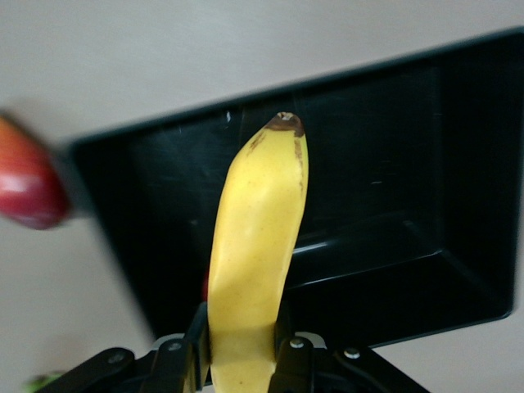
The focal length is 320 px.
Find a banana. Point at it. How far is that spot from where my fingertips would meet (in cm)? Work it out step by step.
Where the fingertips would meet: pixel (244, 320), depth ≈ 16.4 cm
Banana: pixel (263, 200), depth ≈ 12.5 cm
Ahead = object depth - fingertip depth = 12.5 - 16.4 = -3.9 cm
Right of the fingertips ≈ 1.0 cm
Down from the fingertips ≈ -6.2 cm
Total distance = √(ahead² + right² + down²) = √((-3.9)² + 1.0² + (-6.2)²) = 7.4 cm
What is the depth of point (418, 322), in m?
0.297
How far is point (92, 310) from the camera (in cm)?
37.6
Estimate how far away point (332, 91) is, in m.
0.298
